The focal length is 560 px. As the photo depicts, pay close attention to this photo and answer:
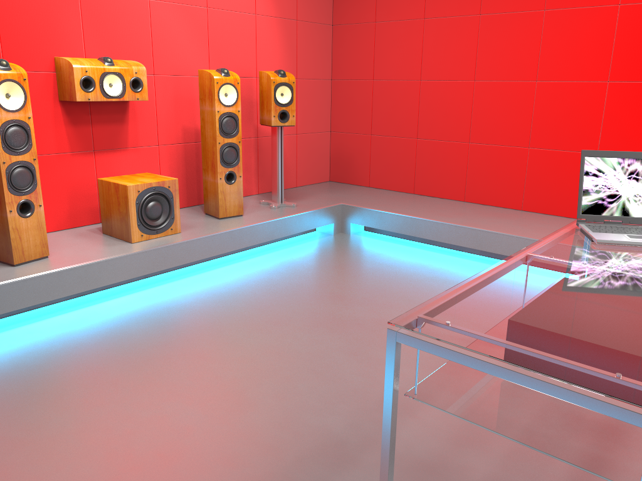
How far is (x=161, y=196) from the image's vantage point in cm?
348

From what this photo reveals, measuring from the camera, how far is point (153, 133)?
13.3 feet

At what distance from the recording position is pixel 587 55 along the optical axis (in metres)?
3.94

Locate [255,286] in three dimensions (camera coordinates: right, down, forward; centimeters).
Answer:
(-40, 28, 341)

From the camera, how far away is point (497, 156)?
4503mm

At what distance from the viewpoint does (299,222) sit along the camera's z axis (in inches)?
168

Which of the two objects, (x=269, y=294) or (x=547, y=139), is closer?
(x=269, y=294)

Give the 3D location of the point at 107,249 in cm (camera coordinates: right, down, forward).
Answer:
(-125, 5, 326)

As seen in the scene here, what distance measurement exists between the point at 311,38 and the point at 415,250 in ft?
7.46

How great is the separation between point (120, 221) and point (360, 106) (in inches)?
107

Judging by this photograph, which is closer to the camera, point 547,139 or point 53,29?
point 53,29

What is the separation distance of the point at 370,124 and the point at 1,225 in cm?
333

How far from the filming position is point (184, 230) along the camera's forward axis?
12.1 feet

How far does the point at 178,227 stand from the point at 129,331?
1005 mm

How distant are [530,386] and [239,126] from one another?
325 centimetres

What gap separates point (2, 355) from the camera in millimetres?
2509

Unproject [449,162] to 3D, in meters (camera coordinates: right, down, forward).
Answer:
(1.11, -0.67, 4.79)

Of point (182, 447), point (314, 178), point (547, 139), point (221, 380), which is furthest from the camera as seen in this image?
point (314, 178)

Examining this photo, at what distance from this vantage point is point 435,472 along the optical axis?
5.87 feet

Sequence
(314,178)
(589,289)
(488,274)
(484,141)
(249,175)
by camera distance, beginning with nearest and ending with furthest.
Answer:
(589,289)
(488,274)
(484,141)
(249,175)
(314,178)

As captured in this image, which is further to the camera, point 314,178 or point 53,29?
point 314,178

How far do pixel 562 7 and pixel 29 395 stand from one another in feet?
13.4

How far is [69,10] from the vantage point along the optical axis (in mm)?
3443
